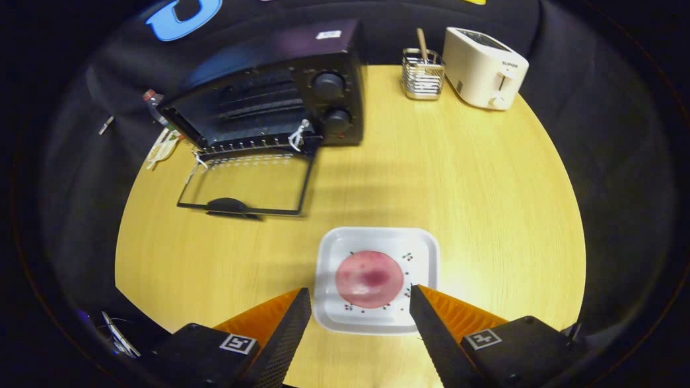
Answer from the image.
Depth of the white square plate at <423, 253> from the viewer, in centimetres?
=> 26.4
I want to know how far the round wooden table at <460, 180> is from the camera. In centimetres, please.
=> 31.1
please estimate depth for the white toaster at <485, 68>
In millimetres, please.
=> 273
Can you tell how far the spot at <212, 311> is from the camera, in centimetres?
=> 26.4
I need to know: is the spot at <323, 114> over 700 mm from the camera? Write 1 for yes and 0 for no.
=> 0
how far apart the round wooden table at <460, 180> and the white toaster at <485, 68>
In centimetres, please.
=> 27.8
